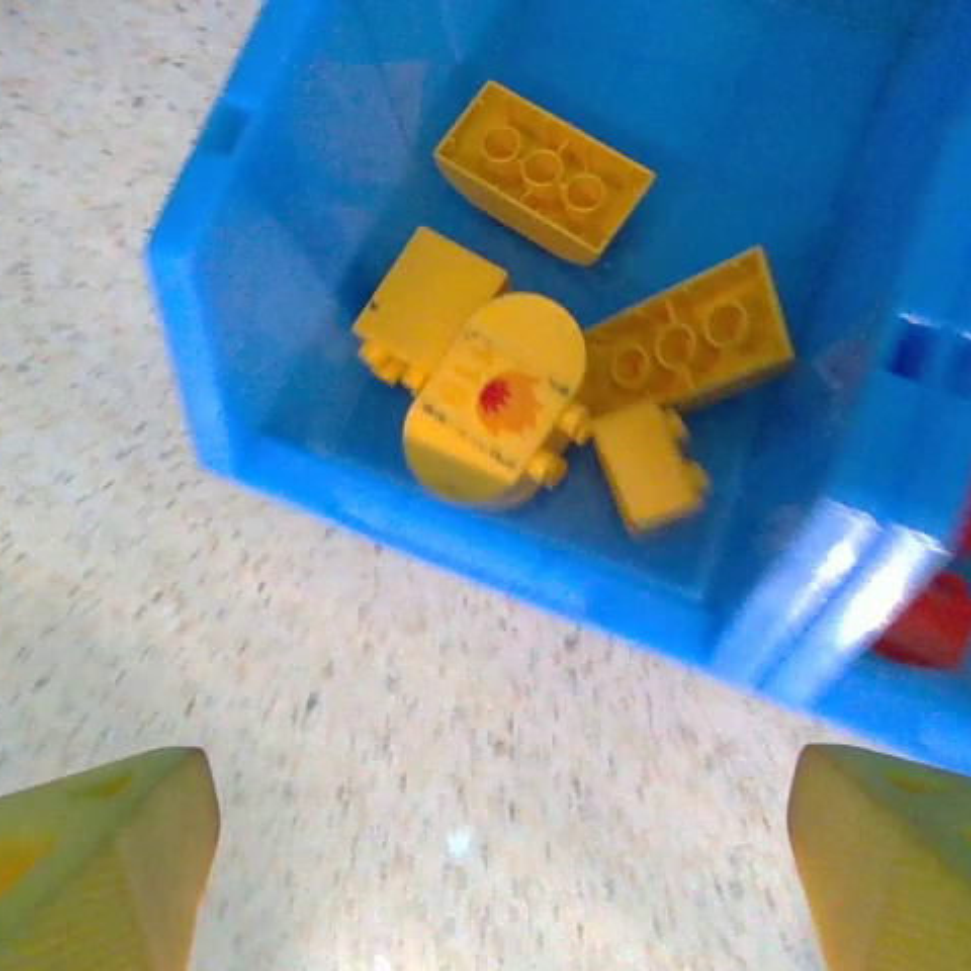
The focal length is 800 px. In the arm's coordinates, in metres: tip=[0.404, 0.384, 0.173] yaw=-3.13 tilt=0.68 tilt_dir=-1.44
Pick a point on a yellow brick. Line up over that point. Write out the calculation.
Yellow brick: pixel (520, 162)
Where the gripper would land: (547, 711)
Error right in the picture ≈ -0.003 m
Error up in the picture ≈ 0.169 m
Picture right, in the arm's axes = (cos(yaw), sin(yaw)) = (cos(-3.13), sin(-3.13)) = (-1.000, -0.012)
Picture up, in the arm's axes = (-sin(yaw), cos(yaw)) = (0.012, -1.000)
Move = error right × picture right + error up × picture up = -0.003 × (-1.000, -0.012) + 0.169 × (0.012, -1.000) = (0.005, -0.169) m
New position = tip + move = (0.404, 0.384) + (0.005, -0.169) = (0.409, 0.215) m
Distance to move = √(0.005² + (-0.169)²) = 0.169 m
Lined up already (within 0.02 m)? 0.169 ≥ 0.02, so no
